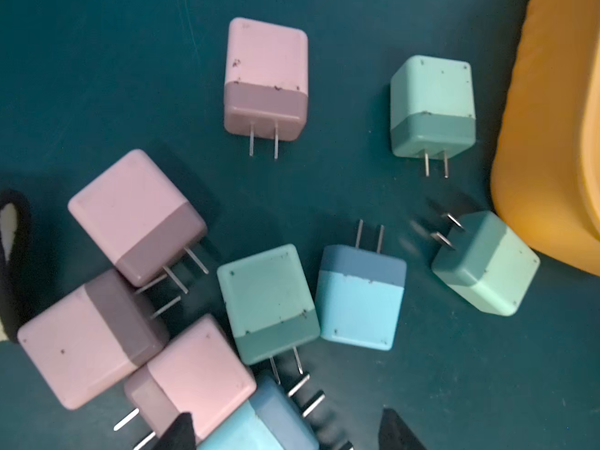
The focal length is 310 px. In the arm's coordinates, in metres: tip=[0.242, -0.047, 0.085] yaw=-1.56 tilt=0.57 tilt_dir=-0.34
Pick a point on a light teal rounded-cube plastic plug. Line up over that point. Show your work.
Light teal rounded-cube plastic plug: at (257, 438)
Going straight down, the gripper lands at: (264, 356)
Error right in the image ≈ -0.002 m
Error up in the image ≈ -0.035 m
Image right, in the arm's axes = (cos(yaw), sin(yaw)) = (cos(-1.56), sin(-1.56)) = (0.011, -1.000)
Image up, in the arm's axes = (-sin(yaw), cos(yaw)) = (1.000, 0.011)
Move = error right * image right + error up * image up = -0.002 * (0.011, -1.000) + (-0.035) * (1.000, 0.011) = (-0.035, 0.002) m
Target = tip + move = (0.242, -0.047) + (-0.035, 0.002) = (0.207, -0.045) m
Length of the move = sqrt((-0.035)^2 + 0.002^2) = 0.035 m
Lined up already (within 0.02 m)? 0.035 >= 0.02, so no
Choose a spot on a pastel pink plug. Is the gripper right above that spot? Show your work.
Pastel pink plug: at (195, 371)
Going straight down, the gripper lands at: (264, 356)
Error right in the image ≈ -0.030 m
Error up in the image ≈ -0.005 m
Image right, in the arm's axes = (cos(yaw), sin(yaw)) = (cos(-1.56), sin(-1.56)) = (0.011, -1.000)
Image up, in the arm's axes = (-sin(yaw), cos(yaw)) = (1.000, 0.011)
Move = error right * image right + error up * image up = -0.030 * (0.011, -1.000) + (-0.005) * (1.000, 0.011) = (-0.005, 0.030) m
Target = tip + move = (0.242, -0.047) + (-0.005, 0.030) = (0.237, -0.017) m
Length of the move = sqrt((-0.005)^2 + 0.030^2) = 0.030 m
Lined up (within 0.02 m)? 0.030 >= 0.02, so no
